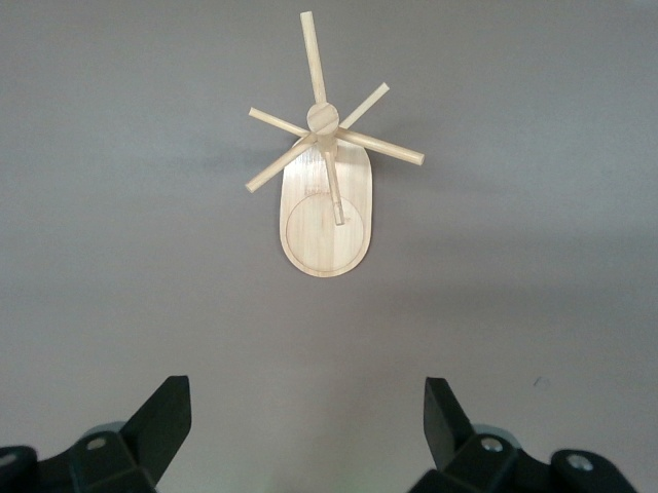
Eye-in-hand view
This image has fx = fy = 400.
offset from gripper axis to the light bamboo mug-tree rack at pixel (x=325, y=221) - 0.1 cm to the left, 6.8 cm up
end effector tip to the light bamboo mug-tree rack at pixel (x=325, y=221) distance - 45.0 cm
